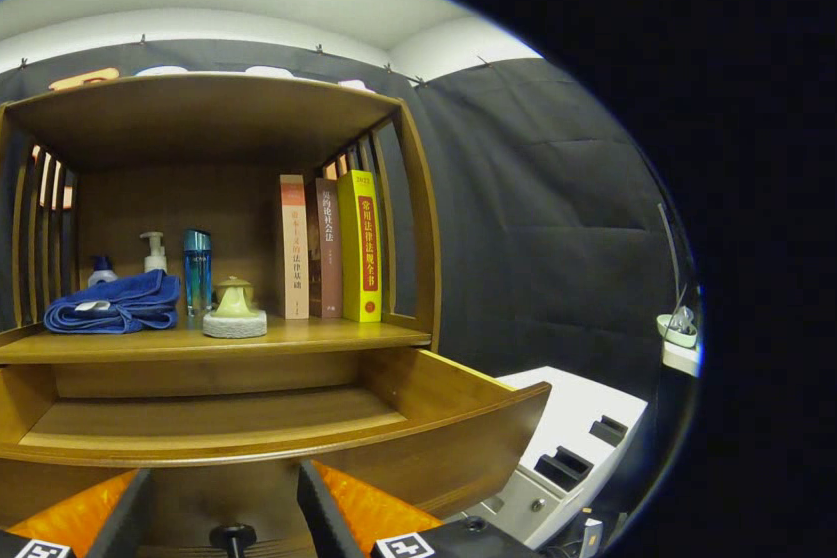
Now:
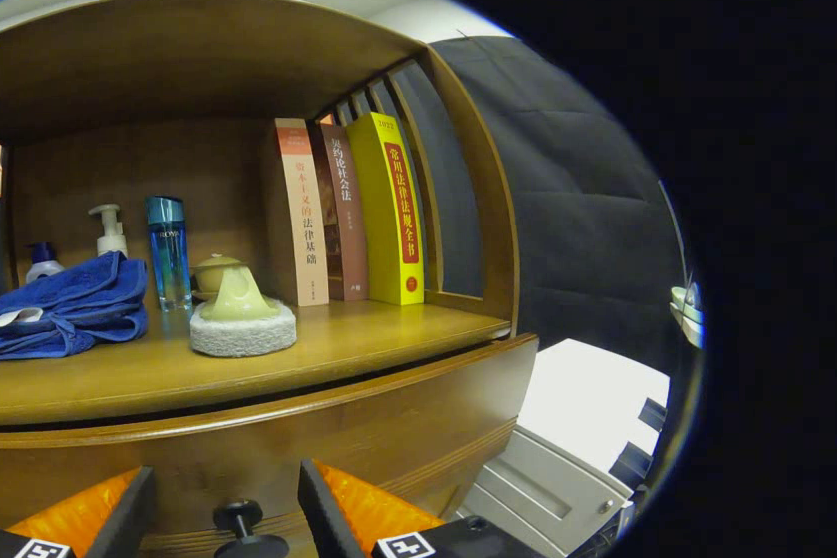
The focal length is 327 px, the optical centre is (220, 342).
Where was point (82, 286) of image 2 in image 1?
[136, 291]
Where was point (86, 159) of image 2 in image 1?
[139, 192]
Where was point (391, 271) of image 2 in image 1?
[354, 296]
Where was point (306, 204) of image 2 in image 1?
[296, 244]
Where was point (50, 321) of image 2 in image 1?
[116, 310]
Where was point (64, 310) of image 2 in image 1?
[124, 305]
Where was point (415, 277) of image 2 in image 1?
[373, 302]
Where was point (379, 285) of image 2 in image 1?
[347, 307]
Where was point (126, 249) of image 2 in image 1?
[166, 267]
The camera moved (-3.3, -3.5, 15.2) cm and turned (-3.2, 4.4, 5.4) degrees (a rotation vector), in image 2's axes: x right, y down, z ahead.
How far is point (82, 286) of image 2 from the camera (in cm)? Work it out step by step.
In image 1: (136, 291)
Lens distortion: too large to triangulate
Depth ≈ 27.6 cm
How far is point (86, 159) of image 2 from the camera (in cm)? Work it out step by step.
In image 1: (139, 192)
Lens distortion: too large to triangulate
Depth ≈ 41.3 cm
